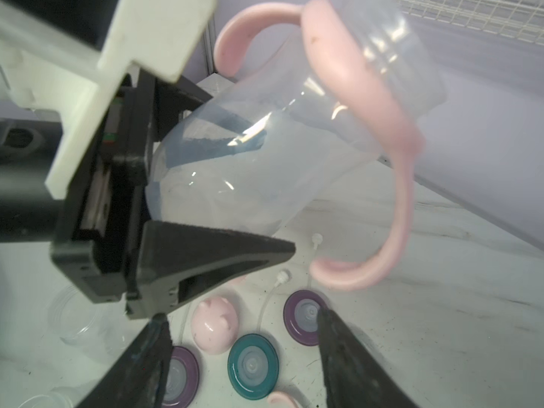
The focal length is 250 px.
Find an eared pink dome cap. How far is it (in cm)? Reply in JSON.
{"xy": [214, 328], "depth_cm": 33.4}
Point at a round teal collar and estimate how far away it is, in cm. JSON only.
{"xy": [252, 365], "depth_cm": 32.4}
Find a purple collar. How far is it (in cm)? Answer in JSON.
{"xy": [304, 318], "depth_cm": 36.3}
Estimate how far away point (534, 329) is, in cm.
35.8
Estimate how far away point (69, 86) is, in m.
0.08
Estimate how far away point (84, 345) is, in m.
0.37
